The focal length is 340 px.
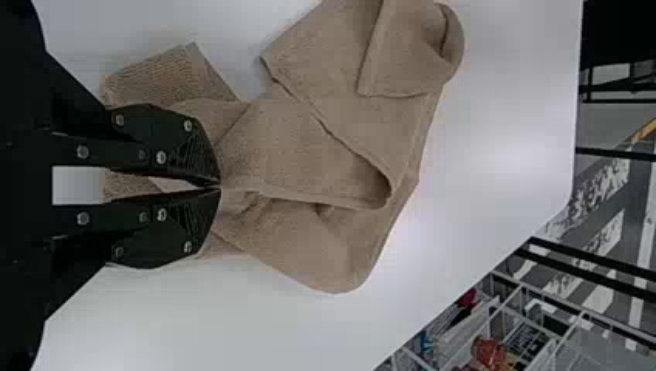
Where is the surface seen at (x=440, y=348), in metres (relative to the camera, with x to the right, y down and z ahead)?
(0.563, 0.866, 1.754)

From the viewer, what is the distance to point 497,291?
217.1 cm

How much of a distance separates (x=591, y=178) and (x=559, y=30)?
121.67 inches

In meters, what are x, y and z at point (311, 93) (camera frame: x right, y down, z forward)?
(-0.020, -0.087, 0.321)

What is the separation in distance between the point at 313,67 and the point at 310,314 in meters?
0.270

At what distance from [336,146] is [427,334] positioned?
166.1cm

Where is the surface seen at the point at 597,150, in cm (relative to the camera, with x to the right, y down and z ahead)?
(131.1, -16.6, 164.6)

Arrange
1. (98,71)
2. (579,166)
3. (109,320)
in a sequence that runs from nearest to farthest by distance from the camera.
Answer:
(98,71)
(109,320)
(579,166)

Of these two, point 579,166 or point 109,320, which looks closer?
point 109,320

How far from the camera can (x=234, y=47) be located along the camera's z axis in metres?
0.283

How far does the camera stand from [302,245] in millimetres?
332

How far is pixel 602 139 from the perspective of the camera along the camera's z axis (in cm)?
297.4

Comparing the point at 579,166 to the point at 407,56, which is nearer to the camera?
the point at 407,56

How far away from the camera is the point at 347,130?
0.341 m

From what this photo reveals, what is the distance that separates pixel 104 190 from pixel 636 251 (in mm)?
5845

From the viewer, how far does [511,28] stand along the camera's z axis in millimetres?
505

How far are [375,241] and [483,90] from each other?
0.939 feet

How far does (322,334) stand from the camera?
1.321 feet

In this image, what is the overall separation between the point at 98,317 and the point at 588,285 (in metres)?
4.453

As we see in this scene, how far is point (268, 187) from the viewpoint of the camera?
0.273m

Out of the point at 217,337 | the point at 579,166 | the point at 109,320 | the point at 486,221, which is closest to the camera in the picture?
the point at 109,320

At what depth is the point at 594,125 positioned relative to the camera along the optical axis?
2.817 metres

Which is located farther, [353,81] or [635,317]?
[635,317]
